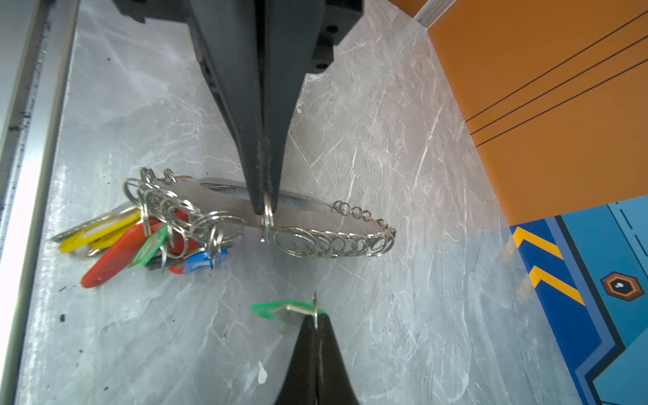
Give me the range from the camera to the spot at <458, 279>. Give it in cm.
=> 33.7 centimeters.
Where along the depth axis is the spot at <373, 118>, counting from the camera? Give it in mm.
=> 362 millimeters.
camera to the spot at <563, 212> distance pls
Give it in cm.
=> 46.7 centimeters.
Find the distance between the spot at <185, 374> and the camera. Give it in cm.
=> 14.6 centimeters.
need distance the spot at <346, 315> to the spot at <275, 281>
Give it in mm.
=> 79 millimeters.
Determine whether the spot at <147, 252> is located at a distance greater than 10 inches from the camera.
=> No.
